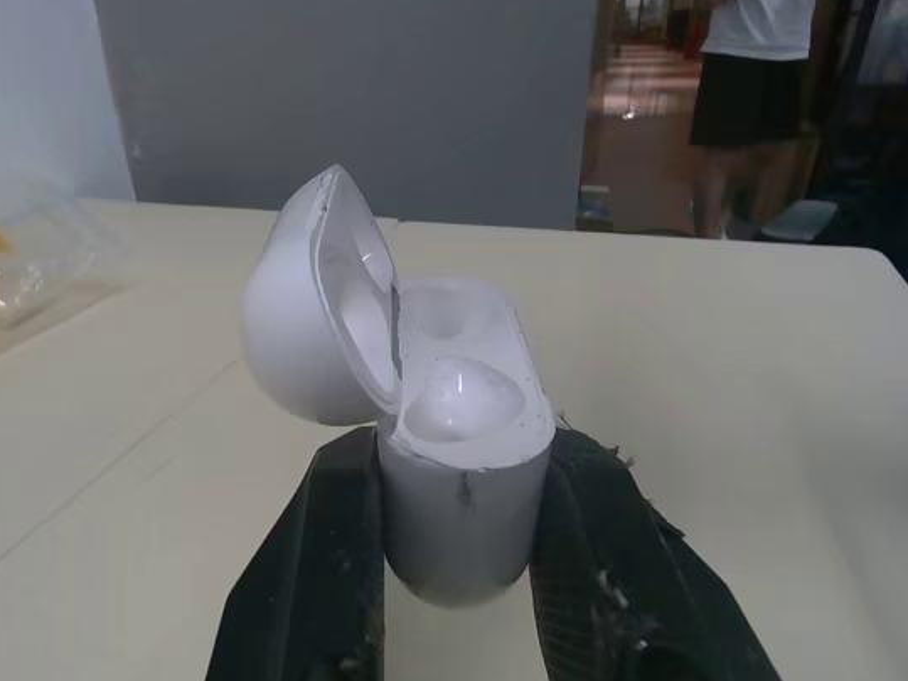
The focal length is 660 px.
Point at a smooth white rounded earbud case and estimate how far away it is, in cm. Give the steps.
Position in the image: (425, 361)
Opposite edges: (285, 208), (531, 547)
Apparent span = √((531 − 285)² + (547 − 208)²) = 419 px
Physical span ≈ 5.4 cm
Depth = focal length × physical span ÷ apparent span = 660 × 5.4 ÷ 419 = 8.5 cm
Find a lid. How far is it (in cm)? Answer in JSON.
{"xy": [320, 294], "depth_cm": 7.3}
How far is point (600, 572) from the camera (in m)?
0.063
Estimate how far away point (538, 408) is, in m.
0.080
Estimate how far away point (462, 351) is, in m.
0.090
